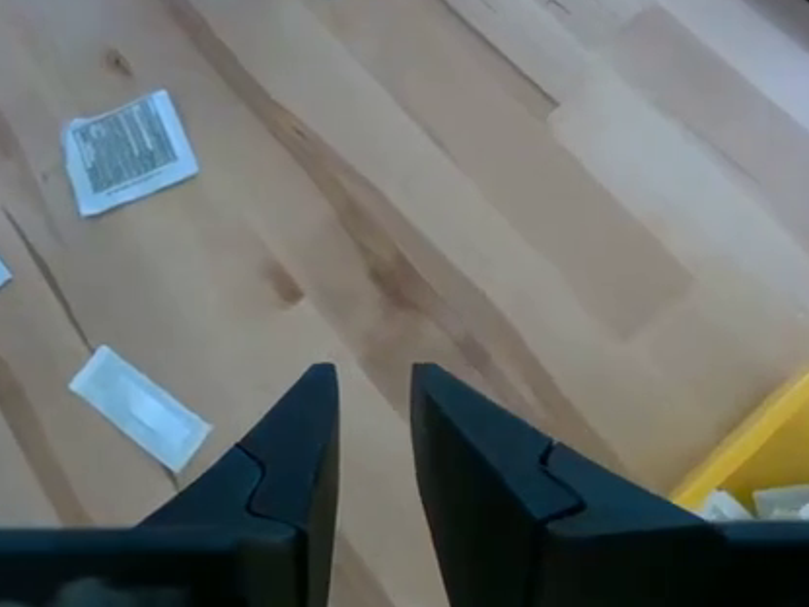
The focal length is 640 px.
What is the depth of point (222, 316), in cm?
26.8
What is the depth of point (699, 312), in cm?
25.4
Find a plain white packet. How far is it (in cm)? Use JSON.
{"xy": [133, 401], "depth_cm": 25.9}
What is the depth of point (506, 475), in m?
0.069
